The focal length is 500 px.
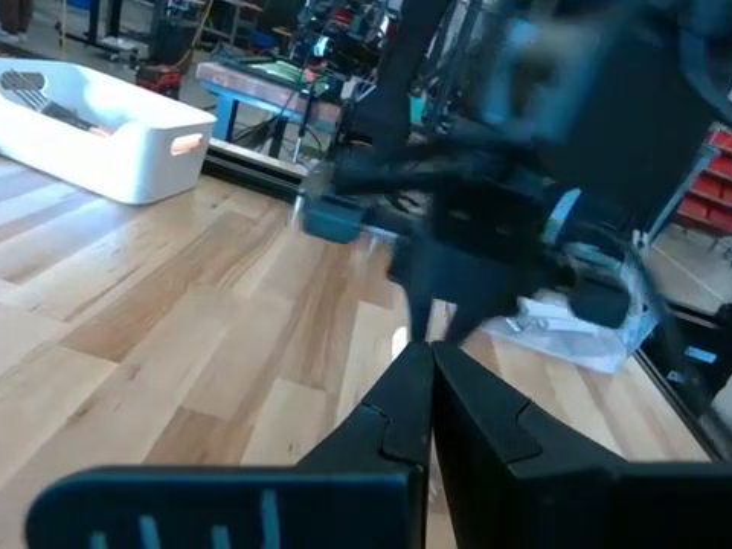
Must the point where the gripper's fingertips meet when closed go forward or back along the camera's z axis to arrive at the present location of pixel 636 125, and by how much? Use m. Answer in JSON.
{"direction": "forward", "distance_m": 0.056}

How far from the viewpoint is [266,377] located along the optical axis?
326 mm

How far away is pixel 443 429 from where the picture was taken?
85 mm

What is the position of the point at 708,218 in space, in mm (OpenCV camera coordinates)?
(2715, -442, 3772)

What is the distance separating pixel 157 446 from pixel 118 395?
0.043 m

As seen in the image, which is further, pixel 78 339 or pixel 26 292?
pixel 26 292

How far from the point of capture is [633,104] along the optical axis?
0.532 ft

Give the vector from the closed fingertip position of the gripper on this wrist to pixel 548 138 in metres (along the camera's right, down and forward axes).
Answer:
(0.047, -0.066, 0.057)

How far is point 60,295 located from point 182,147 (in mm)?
232

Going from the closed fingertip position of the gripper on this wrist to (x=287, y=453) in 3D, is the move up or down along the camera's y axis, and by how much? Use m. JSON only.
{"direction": "down", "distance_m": 0.079}

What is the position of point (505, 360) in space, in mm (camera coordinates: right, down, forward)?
(128, 79, 446)

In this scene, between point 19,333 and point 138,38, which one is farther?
point 138,38

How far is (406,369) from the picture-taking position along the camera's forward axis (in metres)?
0.086

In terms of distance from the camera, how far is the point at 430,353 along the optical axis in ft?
0.315

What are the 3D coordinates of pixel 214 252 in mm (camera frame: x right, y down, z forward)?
(-139, -20, 462)

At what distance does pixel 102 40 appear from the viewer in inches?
171.56

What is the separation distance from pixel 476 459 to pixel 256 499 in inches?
1.69

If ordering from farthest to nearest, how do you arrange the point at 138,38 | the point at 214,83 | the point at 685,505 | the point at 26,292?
the point at 138,38 → the point at 214,83 → the point at 26,292 → the point at 685,505

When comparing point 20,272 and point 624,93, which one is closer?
point 624,93

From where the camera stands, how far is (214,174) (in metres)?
0.644

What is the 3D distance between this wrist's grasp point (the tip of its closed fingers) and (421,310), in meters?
0.180

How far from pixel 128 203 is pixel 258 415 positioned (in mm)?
306

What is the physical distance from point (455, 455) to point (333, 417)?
243mm

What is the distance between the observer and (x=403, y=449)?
0.060 m

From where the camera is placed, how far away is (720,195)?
3.700m

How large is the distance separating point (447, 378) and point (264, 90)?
165.6 centimetres

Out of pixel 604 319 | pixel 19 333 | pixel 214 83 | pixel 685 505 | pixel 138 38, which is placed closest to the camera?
pixel 685 505
